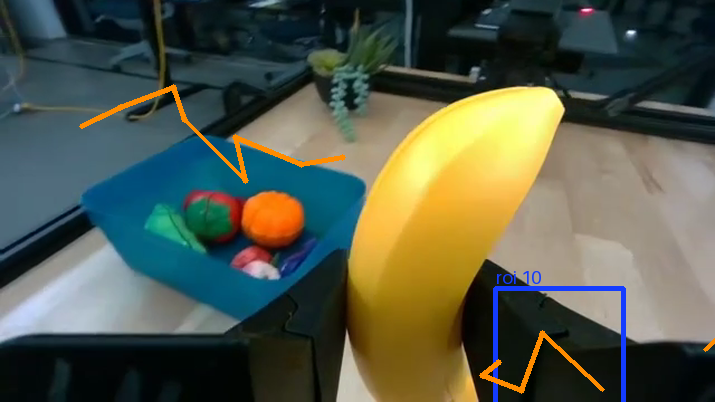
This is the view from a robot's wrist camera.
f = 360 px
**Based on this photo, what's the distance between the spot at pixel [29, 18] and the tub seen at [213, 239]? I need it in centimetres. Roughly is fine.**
457 cm

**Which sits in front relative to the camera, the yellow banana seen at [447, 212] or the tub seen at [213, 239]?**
The yellow banana

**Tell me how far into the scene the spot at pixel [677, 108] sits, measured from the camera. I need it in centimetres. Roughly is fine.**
60 cm

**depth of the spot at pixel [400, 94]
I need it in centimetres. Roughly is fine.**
65 cm

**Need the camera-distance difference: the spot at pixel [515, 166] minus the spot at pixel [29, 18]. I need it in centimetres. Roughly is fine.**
-326 cm

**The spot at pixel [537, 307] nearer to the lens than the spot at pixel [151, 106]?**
Yes

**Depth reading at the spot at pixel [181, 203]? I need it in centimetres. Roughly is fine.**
35 cm

